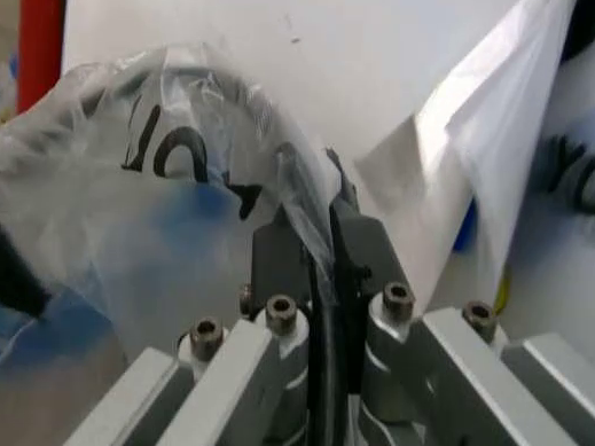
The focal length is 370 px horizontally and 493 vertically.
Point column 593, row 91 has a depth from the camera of 257 mm.
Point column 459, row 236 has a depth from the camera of 296 mm.
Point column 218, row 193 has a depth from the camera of 143 mm.
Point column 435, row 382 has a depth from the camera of 81 mm.
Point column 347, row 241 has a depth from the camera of 112 mm.
